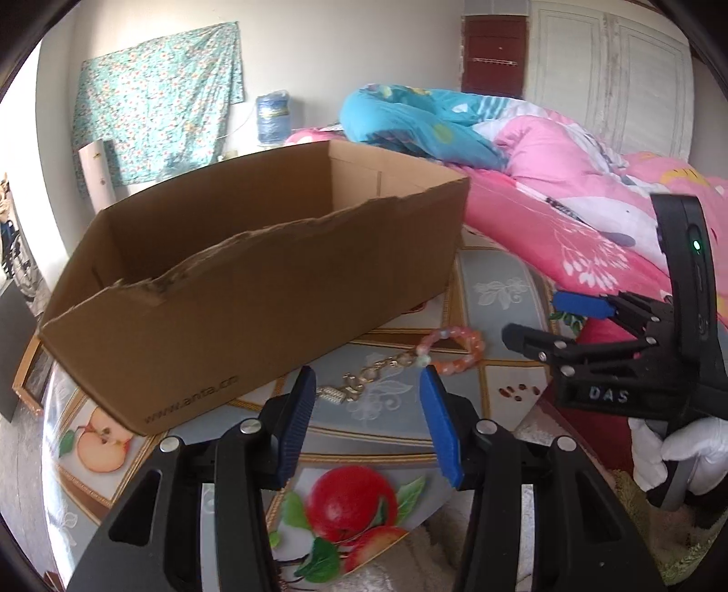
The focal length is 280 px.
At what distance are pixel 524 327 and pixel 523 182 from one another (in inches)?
17.99

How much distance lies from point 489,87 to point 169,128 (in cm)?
277.1

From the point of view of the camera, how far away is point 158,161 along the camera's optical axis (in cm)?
132.6

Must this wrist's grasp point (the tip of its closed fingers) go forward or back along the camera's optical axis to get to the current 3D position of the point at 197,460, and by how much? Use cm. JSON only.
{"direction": "back", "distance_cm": 6.9}

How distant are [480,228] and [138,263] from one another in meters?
0.434

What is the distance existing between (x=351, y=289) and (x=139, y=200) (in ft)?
0.816

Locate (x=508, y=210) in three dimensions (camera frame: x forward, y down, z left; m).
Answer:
(0.355, -0.141, -0.210)

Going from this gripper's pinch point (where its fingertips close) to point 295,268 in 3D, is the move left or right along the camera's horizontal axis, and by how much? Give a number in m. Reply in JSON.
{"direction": "left", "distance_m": 0.035}

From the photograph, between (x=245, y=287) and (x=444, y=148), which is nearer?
(x=245, y=287)

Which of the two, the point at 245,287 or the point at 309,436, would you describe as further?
the point at 309,436

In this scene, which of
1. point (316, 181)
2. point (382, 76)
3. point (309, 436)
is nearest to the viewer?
point (309, 436)

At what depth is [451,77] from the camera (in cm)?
201.2

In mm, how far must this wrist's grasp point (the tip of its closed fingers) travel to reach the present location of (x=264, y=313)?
63

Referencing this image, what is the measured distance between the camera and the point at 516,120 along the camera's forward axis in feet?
1.519

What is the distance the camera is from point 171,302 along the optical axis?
0.338ft

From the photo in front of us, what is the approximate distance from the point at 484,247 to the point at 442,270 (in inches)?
4.00

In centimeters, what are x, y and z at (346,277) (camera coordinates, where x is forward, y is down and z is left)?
(16.7, -1.8, 1.1)

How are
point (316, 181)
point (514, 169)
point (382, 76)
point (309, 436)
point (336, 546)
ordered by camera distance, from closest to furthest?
point (336, 546) < point (309, 436) < point (316, 181) < point (514, 169) < point (382, 76)

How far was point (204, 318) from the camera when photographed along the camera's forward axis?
12.0 centimetres

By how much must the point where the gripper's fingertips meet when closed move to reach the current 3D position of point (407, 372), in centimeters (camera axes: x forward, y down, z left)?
(6.1, 1.1, -3.0)

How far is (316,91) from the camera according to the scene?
5.333 feet

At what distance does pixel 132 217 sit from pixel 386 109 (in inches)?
19.20

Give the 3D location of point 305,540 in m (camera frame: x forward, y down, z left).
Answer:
(0.105, 0.121, 0.031)

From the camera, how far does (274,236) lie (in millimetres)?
119

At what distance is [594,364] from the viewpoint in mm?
116

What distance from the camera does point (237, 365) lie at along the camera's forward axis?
0.153 metres

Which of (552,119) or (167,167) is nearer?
(552,119)
